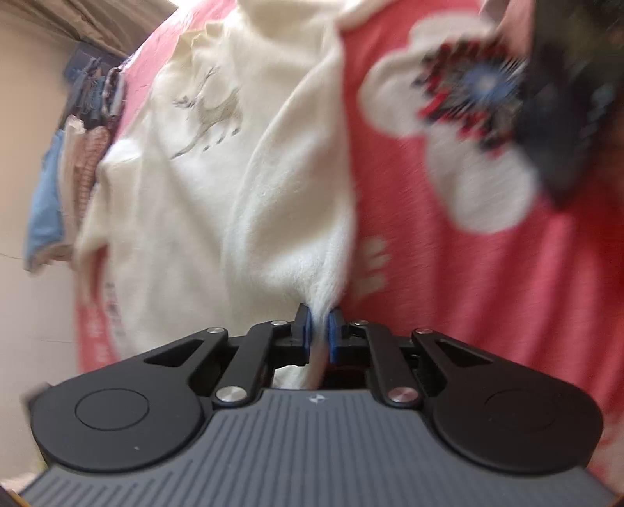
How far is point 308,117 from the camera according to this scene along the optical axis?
193 mm

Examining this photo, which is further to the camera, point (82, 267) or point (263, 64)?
point (82, 267)

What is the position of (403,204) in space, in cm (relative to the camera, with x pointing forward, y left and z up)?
(20.8, -6.3, 2.7)

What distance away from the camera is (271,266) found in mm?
176

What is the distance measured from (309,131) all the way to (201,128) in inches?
6.63

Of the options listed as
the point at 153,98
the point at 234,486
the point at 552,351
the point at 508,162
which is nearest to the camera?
the point at 234,486

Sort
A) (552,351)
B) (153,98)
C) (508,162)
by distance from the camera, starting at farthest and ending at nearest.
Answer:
(153,98), (508,162), (552,351)

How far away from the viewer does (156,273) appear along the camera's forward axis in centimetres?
29.6

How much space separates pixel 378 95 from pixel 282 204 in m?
0.142

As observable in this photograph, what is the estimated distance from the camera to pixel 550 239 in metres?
0.151

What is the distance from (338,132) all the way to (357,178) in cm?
4.9

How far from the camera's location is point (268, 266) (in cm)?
17.7

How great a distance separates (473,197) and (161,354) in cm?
20.2

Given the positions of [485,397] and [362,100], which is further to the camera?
[362,100]

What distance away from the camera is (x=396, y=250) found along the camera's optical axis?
205 mm

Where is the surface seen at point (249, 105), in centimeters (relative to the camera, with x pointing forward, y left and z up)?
(24.7, 6.4, 12.7)

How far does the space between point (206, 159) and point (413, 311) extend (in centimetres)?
23.0

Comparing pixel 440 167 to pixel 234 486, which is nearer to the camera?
pixel 234 486

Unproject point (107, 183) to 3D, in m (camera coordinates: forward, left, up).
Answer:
(0.396, 0.354, 0.098)

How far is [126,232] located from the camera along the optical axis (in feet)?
1.146

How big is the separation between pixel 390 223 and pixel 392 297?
5.4 centimetres

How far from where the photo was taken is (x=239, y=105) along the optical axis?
9.86 inches

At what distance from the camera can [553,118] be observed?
137mm
